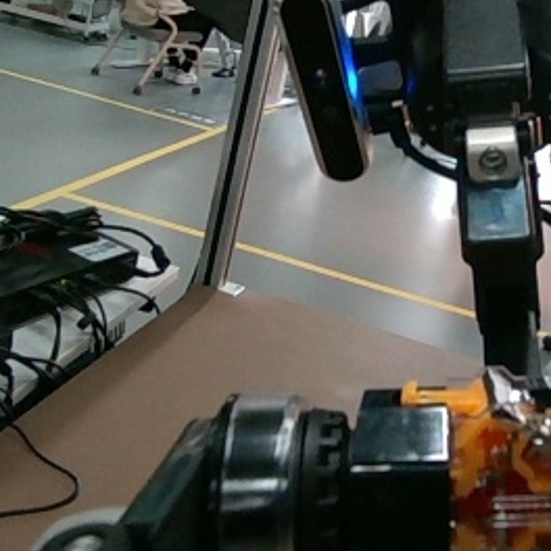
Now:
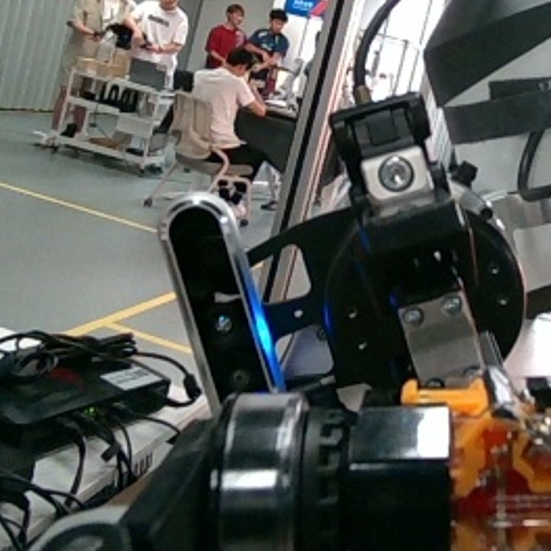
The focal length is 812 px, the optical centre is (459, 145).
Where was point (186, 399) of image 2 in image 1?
[155, 269]
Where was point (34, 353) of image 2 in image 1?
[0, 229]
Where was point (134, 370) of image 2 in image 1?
[102, 242]
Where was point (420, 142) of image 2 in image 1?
moved
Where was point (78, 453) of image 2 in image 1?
[54, 323]
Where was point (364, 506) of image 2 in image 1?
moved
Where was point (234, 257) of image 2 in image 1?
moved
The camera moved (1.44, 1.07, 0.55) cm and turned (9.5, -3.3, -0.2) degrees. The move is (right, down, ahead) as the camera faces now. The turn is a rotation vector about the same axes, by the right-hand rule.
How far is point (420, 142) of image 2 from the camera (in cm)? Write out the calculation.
Match in image 1: it moved, so can't triangulate
Depth by eye ≈ 28.8 cm
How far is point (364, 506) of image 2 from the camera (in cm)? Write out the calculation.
Match in image 1: it moved, so can't triangulate
Depth by eye ≈ 13.4 cm
